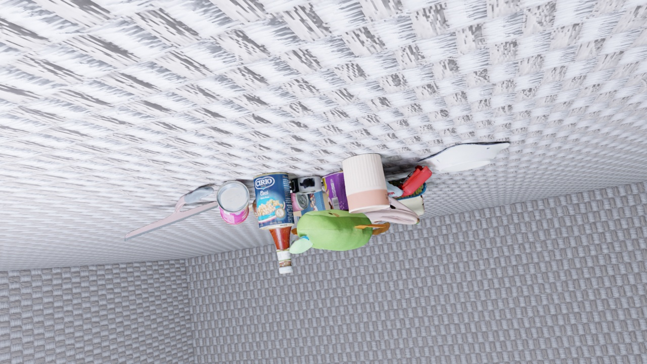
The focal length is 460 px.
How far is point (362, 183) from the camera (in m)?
0.899
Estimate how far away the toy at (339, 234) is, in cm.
97.5
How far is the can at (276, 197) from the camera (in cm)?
97.1
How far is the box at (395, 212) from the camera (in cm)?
138.0
